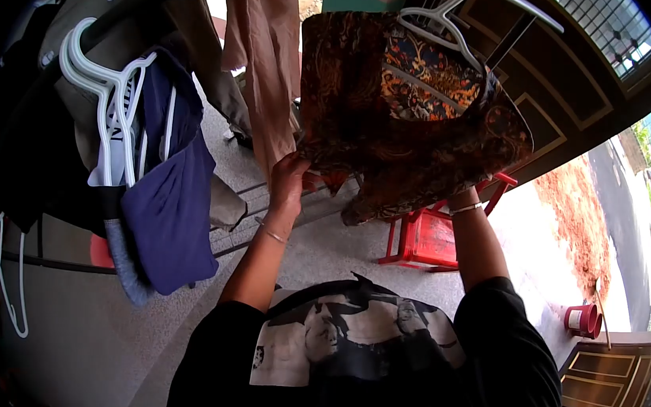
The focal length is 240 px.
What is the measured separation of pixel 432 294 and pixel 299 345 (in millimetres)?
1422

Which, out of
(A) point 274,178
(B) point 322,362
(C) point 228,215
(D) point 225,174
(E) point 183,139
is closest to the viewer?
(B) point 322,362

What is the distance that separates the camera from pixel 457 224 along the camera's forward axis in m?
0.378

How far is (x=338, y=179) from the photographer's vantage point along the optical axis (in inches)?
18.70

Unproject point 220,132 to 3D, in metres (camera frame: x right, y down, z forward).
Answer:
(-0.748, -0.515, 1.574)

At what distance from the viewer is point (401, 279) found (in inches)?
53.89

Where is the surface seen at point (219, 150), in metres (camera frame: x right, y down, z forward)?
(-0.720, -0.372, 1.521)

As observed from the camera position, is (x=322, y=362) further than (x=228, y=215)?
No

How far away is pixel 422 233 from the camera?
3.717 ft

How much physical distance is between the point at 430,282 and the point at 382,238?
1.433 feet

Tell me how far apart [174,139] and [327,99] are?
25.3 cm

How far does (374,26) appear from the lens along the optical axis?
0.875 ft

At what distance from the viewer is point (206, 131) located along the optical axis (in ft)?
5.093

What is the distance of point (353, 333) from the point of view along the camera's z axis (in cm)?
23.0

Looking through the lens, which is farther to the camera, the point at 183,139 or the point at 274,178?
the point at 274,178

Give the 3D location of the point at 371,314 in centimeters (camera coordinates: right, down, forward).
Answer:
(5.2, 12.8, 25.7)

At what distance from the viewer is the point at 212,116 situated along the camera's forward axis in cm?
164.1

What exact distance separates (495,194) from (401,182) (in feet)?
2.698

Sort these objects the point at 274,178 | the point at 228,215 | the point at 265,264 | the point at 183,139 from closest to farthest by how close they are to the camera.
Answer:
the point at 183,139 < the point at 265,264 < the point at 274,178 < the point at 228,215

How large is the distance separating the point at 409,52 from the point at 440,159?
6.51 inches

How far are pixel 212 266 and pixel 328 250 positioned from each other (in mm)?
1107

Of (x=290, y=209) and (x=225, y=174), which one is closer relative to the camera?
(x=290, y=209)

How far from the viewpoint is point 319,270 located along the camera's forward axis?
4.467ft
